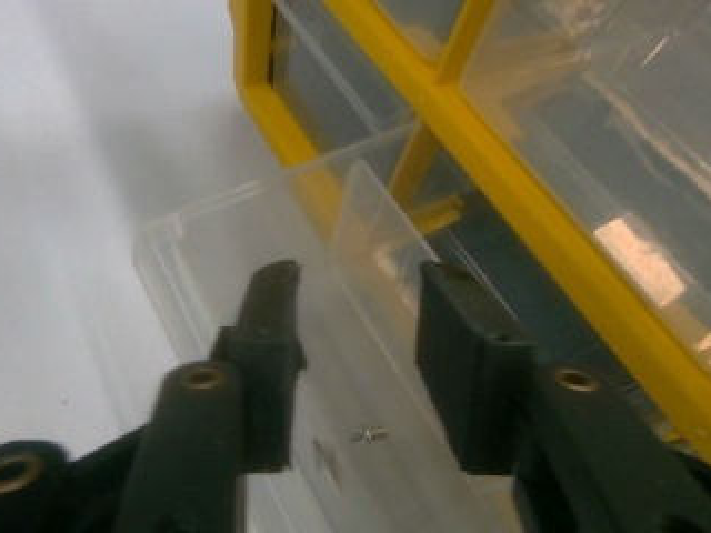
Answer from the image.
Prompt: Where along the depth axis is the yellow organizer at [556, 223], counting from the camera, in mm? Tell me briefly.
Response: I'd say 142 mm.

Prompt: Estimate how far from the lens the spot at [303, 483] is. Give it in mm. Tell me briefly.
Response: Maybe 203 mm.

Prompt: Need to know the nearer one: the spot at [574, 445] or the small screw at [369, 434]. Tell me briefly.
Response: The spot at [574, 445] is closest.

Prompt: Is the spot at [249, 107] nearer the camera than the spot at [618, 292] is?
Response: No

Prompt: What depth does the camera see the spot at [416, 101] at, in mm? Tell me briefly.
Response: 167 mm or so.

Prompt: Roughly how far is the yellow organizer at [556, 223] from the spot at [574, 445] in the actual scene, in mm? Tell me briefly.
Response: I'd say 91 mm.

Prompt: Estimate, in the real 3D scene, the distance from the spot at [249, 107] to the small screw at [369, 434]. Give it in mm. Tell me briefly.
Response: Looks like 195 mm.

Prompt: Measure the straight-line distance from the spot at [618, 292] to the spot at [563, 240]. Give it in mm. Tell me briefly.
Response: Close to 19 mm.

